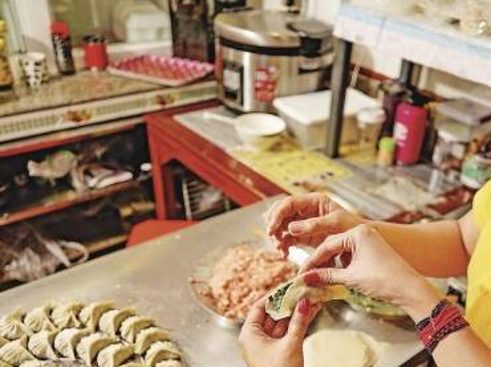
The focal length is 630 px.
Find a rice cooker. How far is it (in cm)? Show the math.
Position in the image: (270, 57)
Opposite edges: (216, 68), (332, 44)
Size in the image = √((332 - 216)² + (68 - 44)²) = 118 px
Actual size ≈ 30.0 cm
Distance from the camera = focal length · actual size / size in the image = 630 · 30.0 / 118 = 160.2 cm
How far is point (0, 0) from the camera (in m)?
1.724
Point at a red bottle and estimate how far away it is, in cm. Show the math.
Position in the image: (409, 131)
Opposite edges: (406, 163), (412, 102)
Size in the image = √((412 - 406)² + (163 - 102)²) = 61 px
Actual size ≈ 14.6 cm
Distance from the camera = focal length · actual size / size in the image = 630 · 14.6 / 61 = 150.8 cm
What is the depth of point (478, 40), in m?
1.110
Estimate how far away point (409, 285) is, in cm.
72.1
